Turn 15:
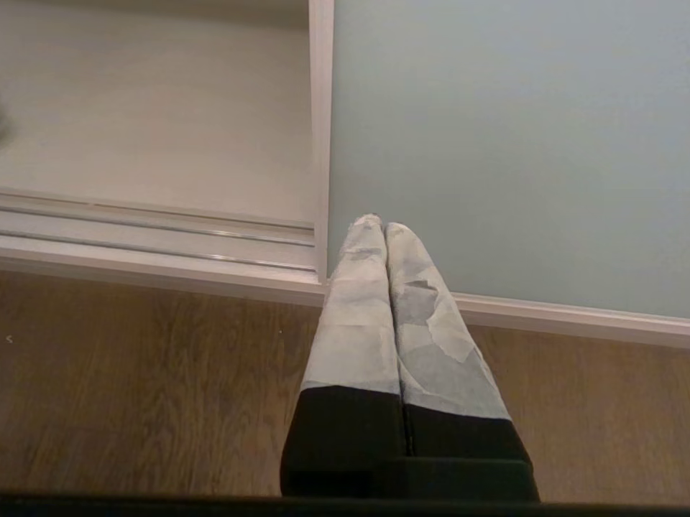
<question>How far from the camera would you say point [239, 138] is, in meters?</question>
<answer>0.786 m</answer>
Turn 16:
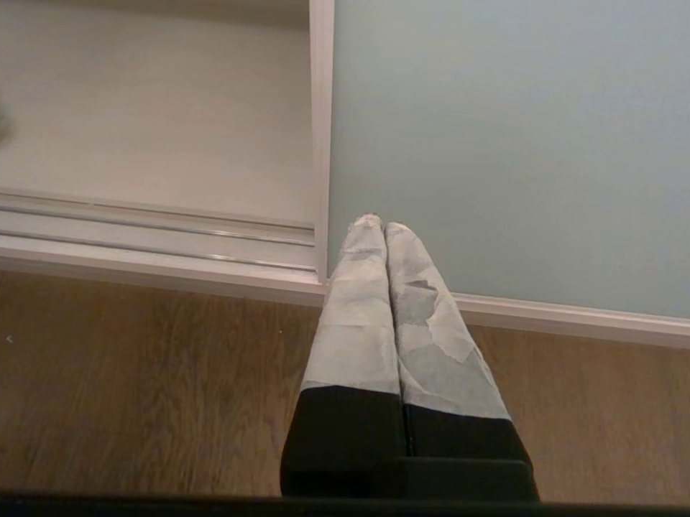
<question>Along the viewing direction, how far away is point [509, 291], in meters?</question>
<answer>0.653 m</answer>
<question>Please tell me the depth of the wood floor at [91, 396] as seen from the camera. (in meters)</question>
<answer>0.669 m</answer>
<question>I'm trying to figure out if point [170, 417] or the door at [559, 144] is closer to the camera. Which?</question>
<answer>the door at [559, 144]</answer>
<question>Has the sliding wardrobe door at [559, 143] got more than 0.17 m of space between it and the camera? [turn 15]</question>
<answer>yep</answer>
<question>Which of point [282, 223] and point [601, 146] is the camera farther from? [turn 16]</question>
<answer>point [282, 223]</answer>
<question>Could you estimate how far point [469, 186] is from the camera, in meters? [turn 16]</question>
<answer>0.448 m</answer>
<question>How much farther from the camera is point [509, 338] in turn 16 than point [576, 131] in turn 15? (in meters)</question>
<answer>0.369 m</answer>
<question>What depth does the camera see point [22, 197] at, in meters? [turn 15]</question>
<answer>0.721 m</answer>
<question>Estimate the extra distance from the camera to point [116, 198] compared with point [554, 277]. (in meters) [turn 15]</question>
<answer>0.123 m</answer>
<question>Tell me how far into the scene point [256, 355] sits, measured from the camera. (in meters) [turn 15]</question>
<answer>0.710 m</answer>
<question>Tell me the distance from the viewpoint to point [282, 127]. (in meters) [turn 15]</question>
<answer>0.804 m</answer>
